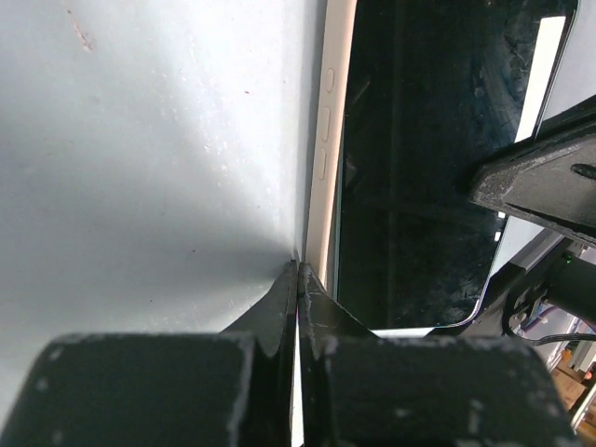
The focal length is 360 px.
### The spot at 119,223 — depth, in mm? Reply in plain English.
The spot at 119,223 is at a depth of 101 millimeters.

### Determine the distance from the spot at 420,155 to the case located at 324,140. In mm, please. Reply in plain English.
The real-world distance between the spot at 420,155 and the case located at 324,140 is approximately 39 millimeters.

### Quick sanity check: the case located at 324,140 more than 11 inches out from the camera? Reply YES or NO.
NO.

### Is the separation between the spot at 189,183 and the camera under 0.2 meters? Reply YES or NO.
YES.

